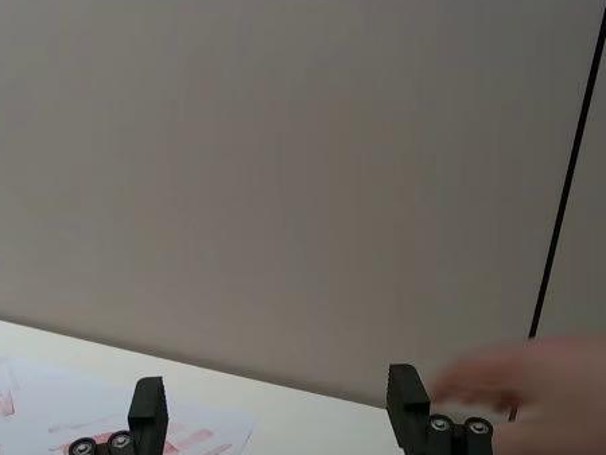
Prompt: Which is the closer of the two, the spot at [520, 271] or the spot at [274, 364]?
Response: the spot at [520, 271]

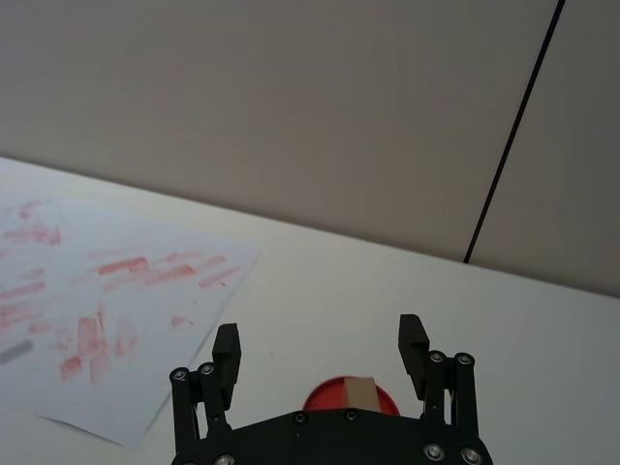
Prompt: Which is the closer of the two, the spot at [184, 106] or the spot at [109, 159]?
Response: the spot at [184, 106]

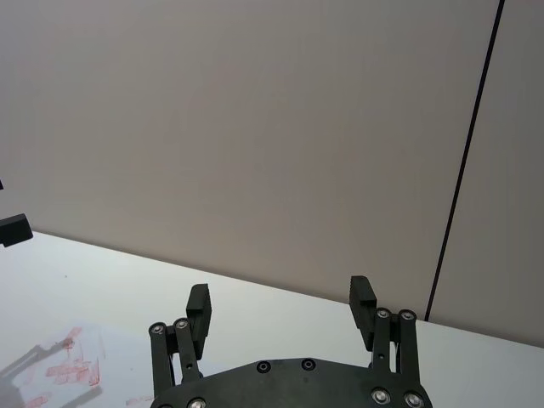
Prompt: Which is the closer of the two, the spot at [114, 155] or the spot at [82, 337]?
Response: the spot at [82, 337]

